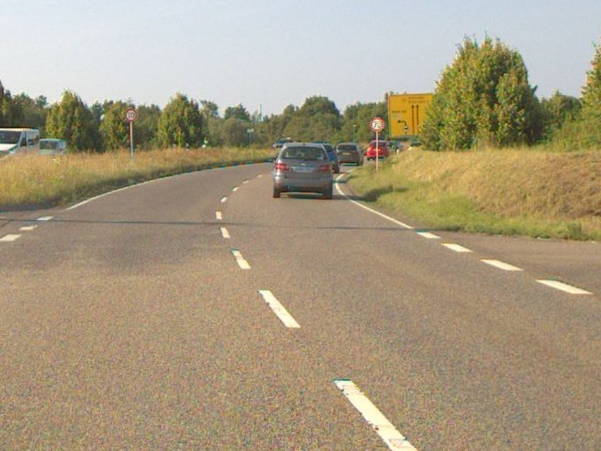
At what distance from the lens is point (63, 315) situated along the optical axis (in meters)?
12.8

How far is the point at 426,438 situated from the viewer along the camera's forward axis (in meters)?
7.84

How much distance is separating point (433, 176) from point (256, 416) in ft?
116

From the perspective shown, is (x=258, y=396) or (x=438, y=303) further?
(x=438, y=303)

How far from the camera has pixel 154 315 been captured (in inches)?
505

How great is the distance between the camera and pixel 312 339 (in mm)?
11671

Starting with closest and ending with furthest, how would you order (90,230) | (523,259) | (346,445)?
(346,445) → (523,259) → (90,230)

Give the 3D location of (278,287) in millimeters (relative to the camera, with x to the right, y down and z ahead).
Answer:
(-249, 644, 15866)

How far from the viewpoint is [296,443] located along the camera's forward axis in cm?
767

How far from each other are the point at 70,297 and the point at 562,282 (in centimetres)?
621

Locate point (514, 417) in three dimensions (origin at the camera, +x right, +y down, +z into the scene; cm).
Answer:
(124, 107, 870)

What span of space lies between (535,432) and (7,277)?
915 cm

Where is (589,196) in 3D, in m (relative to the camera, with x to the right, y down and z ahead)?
(6.18, -0.62, 31.85)

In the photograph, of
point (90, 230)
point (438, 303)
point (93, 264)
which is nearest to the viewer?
point (438, 303)

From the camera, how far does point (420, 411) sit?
28.0ft

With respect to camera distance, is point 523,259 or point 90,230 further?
point 90,230

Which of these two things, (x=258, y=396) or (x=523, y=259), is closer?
(x=258, y=396)

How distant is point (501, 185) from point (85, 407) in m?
26.9

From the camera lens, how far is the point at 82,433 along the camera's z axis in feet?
25.2

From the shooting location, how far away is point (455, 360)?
10.9 metres

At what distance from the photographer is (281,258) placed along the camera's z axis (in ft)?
65.4

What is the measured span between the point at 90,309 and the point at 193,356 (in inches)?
115

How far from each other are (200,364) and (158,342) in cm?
122
